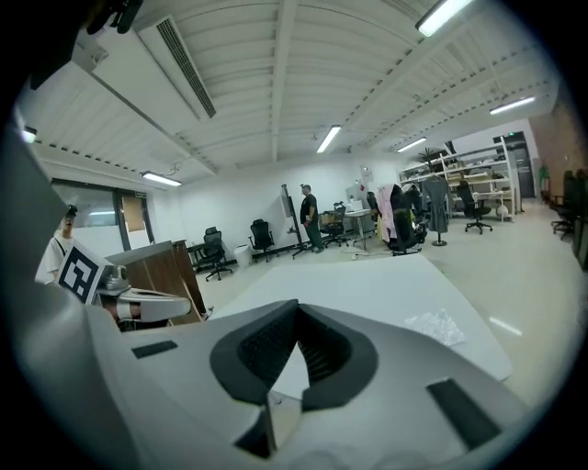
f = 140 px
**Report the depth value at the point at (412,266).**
1.5 feet

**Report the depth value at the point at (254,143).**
9.4 feet

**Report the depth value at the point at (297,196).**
13.0 feet

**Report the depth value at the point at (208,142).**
7.4 feet

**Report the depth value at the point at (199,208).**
12.0 feet

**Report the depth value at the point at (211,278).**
9.9 feet

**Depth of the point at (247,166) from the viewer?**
12.3 feet

